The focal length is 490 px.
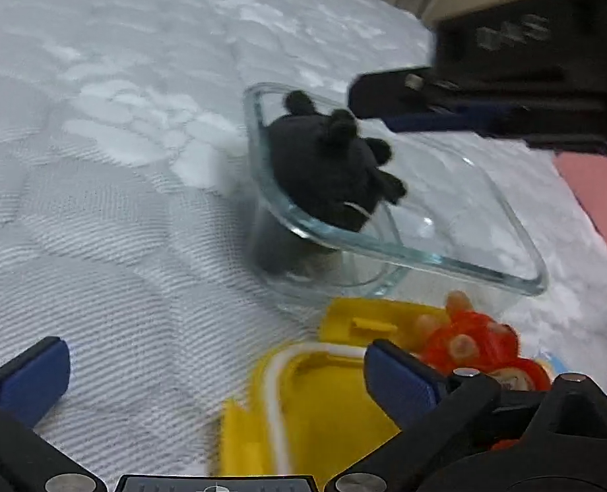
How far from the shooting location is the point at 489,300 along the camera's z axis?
28.3 cm

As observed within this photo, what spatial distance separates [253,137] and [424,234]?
0.556ft

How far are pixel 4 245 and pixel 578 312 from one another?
17.85 inches

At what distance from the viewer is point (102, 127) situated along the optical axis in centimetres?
26.8

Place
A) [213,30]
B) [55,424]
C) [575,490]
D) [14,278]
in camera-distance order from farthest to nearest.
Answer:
[213,30] > [14,278] > [55,424] > [575,490]

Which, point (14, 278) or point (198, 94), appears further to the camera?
point (198, 94)

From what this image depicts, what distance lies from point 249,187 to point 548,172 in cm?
60.6

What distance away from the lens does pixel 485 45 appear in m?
0.11

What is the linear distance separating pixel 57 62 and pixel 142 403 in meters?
0.26

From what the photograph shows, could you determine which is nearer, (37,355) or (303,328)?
(37,355)

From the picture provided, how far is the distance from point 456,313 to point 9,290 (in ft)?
0.65

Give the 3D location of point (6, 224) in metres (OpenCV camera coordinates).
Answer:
(-0.128, -0.008, 0.187)

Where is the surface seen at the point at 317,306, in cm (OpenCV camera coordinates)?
(0.7, 3.0, 24.7)

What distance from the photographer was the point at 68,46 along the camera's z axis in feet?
1.05

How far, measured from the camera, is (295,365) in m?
0.20

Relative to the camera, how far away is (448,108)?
0.444 feet

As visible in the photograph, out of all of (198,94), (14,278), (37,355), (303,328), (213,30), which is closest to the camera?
(37,355)

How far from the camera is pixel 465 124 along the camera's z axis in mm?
141

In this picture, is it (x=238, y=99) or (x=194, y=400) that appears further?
(x=238, y=99)

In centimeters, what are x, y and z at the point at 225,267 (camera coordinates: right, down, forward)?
(-3.7, 1.1, 23.6)

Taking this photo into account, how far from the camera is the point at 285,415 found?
0.19 metres

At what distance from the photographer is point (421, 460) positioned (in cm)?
7.2

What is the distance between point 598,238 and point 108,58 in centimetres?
65.8
